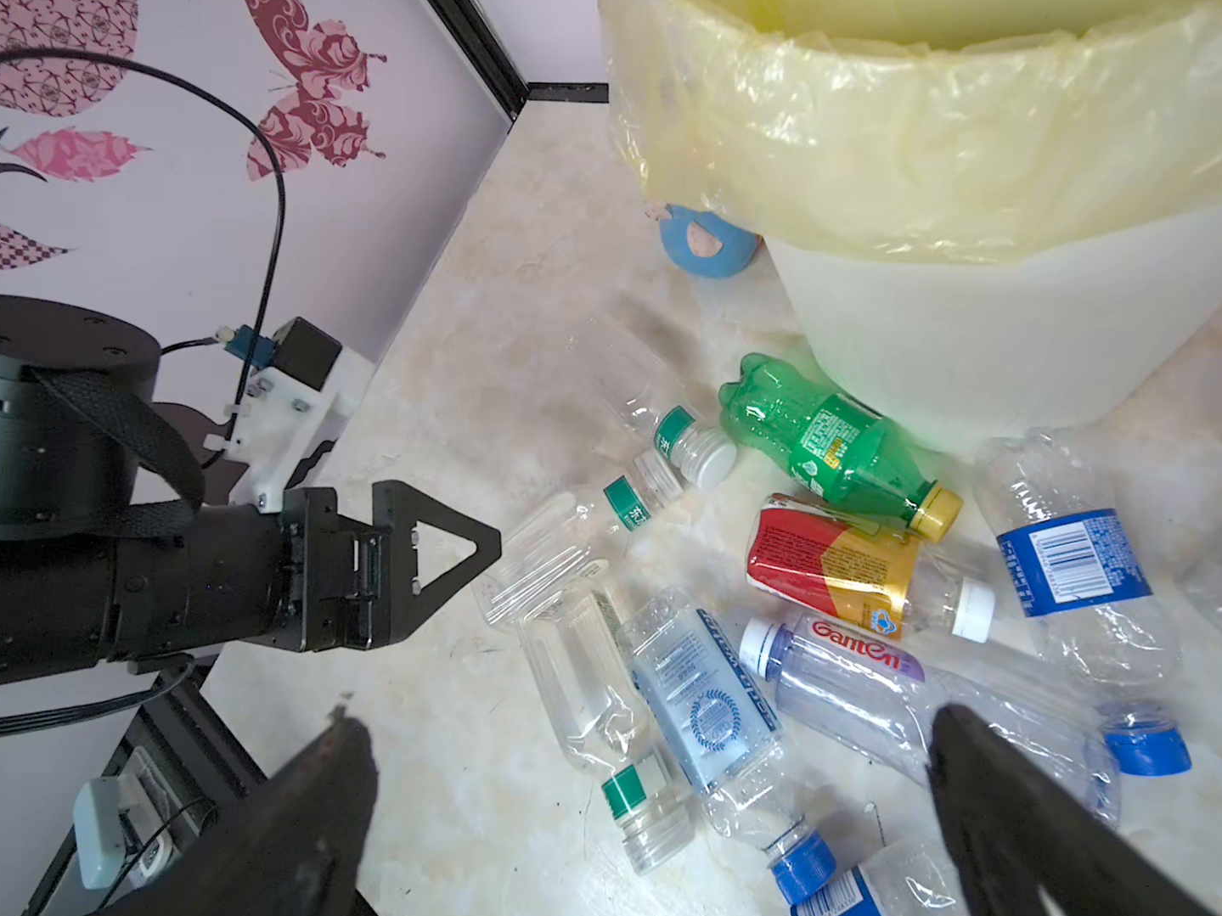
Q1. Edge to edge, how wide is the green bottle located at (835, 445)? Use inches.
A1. About 2.3 inches

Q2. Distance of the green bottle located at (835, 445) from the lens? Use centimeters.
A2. About 34.6 centimeters

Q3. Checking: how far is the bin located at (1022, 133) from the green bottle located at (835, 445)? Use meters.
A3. About 0.232 meters

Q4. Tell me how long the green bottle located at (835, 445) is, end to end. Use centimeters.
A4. About 16.0 centimeters

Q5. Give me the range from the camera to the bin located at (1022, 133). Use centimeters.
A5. About 12.8 centimeters

